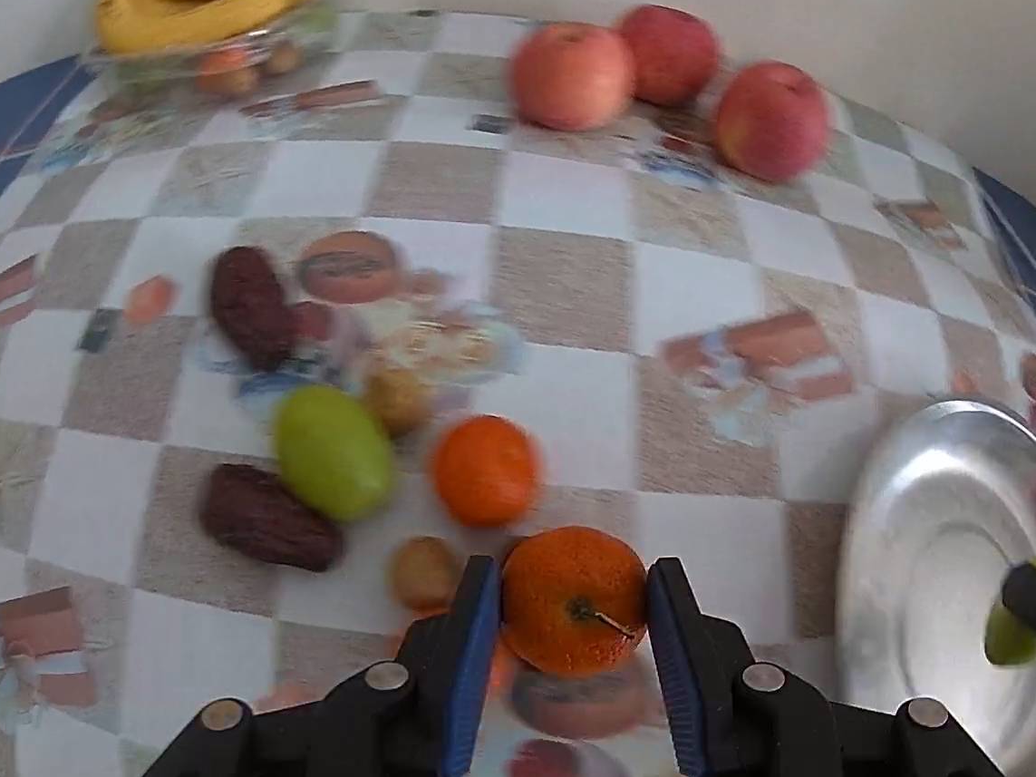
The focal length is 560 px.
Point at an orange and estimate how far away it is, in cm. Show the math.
Position in the image: (484, 464)
Edges: (485, 415), (485, 526)
Size in the image = 526 - 415 = 111 px
True size ≈ 3.7 cm
Depth = focal length * true size / size in the image = 560 * 3.7 / 111 = 18.7 cm
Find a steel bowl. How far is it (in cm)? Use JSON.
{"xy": [963, 492], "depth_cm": 24.8}
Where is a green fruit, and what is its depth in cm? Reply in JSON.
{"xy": [333, 451], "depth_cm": 16.9}
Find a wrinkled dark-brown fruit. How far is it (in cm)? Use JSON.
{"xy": [247, 513], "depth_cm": 16.1}
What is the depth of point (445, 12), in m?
0.344
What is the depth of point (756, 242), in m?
0.279
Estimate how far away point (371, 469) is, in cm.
17.5
